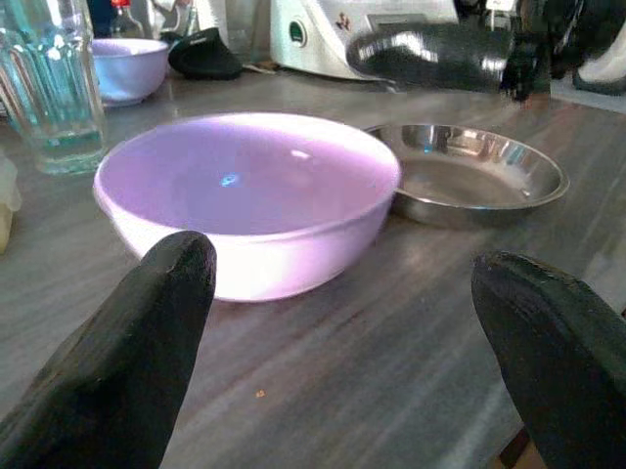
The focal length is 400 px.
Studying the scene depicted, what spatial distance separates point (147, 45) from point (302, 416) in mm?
528

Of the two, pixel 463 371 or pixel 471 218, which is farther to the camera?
pixel 471 218

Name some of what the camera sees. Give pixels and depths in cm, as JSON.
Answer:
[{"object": "steel plate", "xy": [474, 176], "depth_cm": 31.8}]

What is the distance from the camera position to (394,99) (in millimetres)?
537

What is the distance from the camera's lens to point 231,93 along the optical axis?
533 millimetres

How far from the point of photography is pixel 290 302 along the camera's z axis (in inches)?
7.68

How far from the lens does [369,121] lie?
45.3 cm

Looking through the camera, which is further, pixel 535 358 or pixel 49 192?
pixel 49 192

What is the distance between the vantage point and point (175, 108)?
0.467 m

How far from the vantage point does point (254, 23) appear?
0.676 m

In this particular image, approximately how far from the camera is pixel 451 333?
0.182 metres

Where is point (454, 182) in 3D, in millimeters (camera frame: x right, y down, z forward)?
(106, -40, 309)

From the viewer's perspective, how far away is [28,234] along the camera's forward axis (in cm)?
23.9

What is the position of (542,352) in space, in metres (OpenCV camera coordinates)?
(0.040, 0.022, 0.071)

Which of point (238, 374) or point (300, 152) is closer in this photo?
point (238, 374)

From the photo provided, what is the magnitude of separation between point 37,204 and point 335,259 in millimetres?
227

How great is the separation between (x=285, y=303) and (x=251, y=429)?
0.065 m

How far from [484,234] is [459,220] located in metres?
0.022
